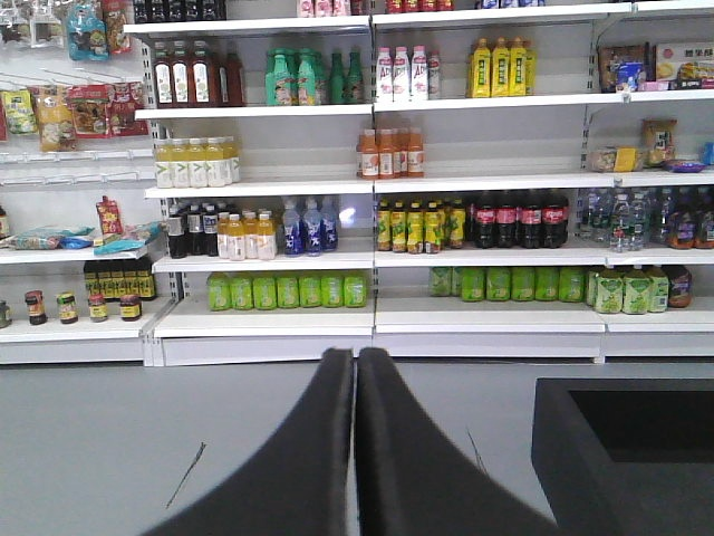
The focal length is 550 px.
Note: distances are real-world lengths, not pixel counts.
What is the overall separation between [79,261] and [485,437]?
1942 mm

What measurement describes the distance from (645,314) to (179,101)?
6.485ft

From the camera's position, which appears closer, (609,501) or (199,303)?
(609,501)

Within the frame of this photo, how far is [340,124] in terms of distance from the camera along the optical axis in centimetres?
233.7

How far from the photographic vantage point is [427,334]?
7.152ft

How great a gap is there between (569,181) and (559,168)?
11.65 inches

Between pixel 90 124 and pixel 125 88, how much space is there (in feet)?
0.71

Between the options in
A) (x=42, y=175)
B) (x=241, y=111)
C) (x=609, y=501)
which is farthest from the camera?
(x=42, y=175)

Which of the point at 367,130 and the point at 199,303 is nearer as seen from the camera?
the point at 367,130

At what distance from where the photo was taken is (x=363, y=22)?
6.530 feet

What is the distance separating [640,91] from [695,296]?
934 millimetres

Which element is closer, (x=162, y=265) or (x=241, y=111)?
(x=241, y=111)

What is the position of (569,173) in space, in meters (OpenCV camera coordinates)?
(0.896, -0.325, 2.284)

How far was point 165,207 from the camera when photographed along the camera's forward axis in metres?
2.47

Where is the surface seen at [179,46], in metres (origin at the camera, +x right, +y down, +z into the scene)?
(-0.640, -0.762, 2.055)

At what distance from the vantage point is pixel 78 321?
2.35m

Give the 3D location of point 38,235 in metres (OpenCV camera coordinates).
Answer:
(-1.280, -0.071, 2.278)

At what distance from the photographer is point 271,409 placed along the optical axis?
75.68 inches

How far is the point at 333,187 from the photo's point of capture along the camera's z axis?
212.1 cm

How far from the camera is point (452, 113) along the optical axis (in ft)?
7.50

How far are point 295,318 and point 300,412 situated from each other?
2.23 m

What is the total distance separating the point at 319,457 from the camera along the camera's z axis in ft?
0.25

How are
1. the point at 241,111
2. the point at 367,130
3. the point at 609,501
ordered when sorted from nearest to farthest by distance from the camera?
1. the point at 609,501
2. the point at 241,111
3. the point at 367,130
